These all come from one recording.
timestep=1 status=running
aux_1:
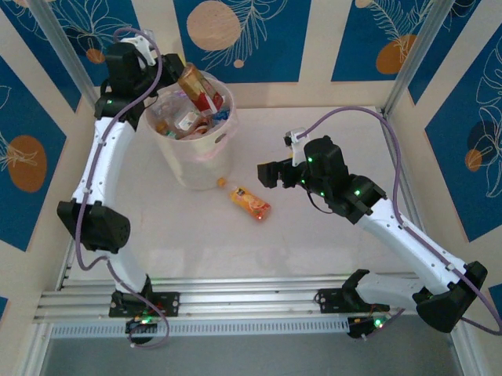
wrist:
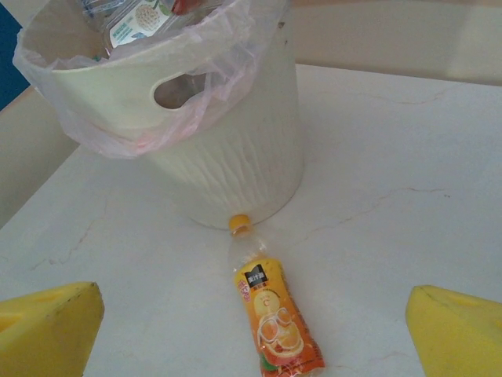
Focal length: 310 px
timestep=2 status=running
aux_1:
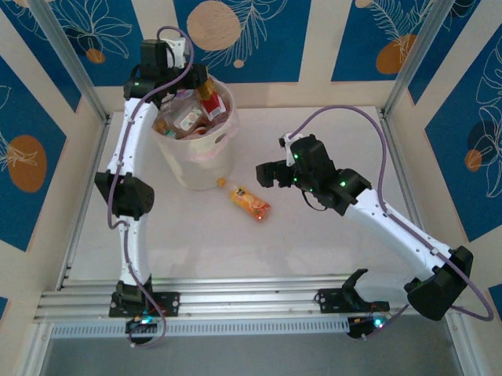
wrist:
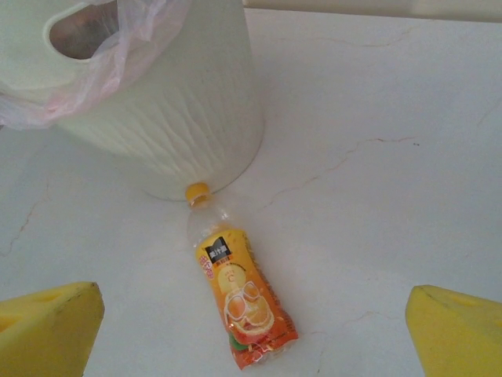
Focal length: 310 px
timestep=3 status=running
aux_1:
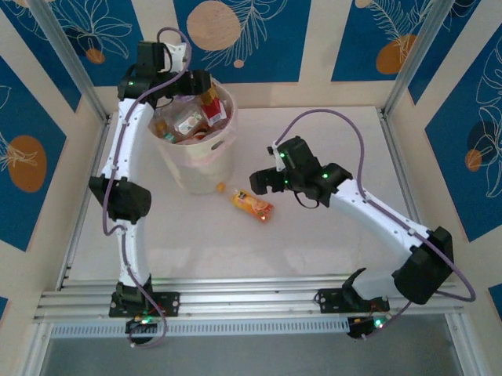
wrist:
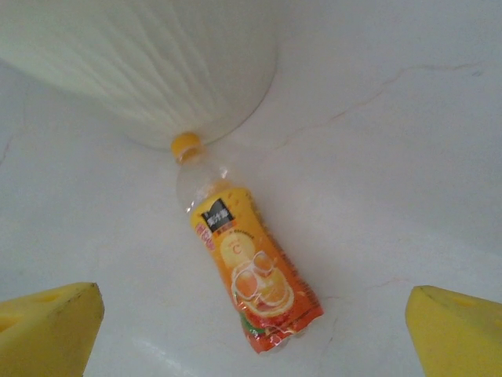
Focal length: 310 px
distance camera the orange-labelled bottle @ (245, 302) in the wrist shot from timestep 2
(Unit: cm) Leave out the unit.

28.7

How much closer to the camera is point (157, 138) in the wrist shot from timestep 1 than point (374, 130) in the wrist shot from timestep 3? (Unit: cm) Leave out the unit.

3.9

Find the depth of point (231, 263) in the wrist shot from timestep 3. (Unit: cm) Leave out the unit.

24.3

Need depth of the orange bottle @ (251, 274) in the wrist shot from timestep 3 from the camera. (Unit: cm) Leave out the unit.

23.5

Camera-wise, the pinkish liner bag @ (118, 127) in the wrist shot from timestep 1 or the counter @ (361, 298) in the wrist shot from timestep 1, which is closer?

pinkish liner bag

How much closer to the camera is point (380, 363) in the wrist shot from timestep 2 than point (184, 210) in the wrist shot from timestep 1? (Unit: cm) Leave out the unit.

16.1

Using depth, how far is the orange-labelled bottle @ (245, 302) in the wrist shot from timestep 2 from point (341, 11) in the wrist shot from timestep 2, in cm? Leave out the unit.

48.8

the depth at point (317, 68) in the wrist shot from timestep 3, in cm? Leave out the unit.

33.4

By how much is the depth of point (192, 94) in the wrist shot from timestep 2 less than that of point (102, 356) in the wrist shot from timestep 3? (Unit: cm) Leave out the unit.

5.1

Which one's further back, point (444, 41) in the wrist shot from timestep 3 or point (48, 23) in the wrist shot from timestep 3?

point (444, 41) in the wrist shot from timestep 3

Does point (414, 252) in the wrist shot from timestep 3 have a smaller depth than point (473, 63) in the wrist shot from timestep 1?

Yep.

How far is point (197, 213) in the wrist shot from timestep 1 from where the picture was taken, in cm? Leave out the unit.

43.2

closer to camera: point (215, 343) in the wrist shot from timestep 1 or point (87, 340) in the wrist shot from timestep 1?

point (87, 340) in the wrist shot from timestep 1

